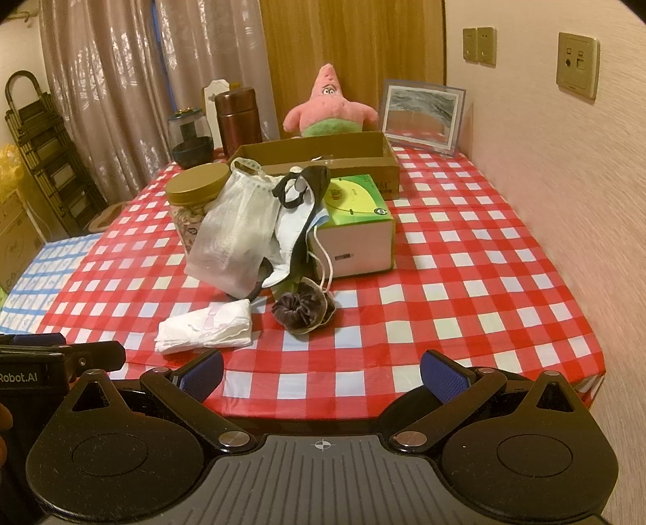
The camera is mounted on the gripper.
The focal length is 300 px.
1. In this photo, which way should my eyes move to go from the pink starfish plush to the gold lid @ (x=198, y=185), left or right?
Left
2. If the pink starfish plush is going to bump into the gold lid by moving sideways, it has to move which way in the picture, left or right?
Left
